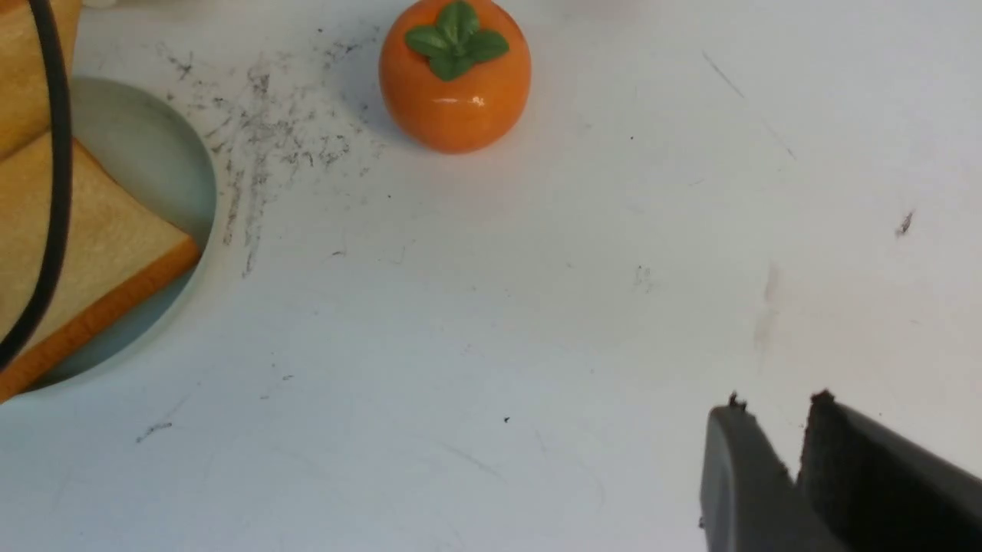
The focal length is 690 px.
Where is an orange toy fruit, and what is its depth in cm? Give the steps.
Location: (455, 64)
Edge pixels: (380, 76), (530, 76)
Span in pixels = 530 − 380 = 150 px
Real span ≈ 8.0 cm
Depth = focal length × real span / span in pixels = 690 × 8.0 / 150 = 36.8 cm
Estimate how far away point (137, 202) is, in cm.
35.0
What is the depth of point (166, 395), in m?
0.339
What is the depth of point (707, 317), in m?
0.366
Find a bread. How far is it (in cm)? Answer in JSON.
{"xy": [127, 254], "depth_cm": 33.2}
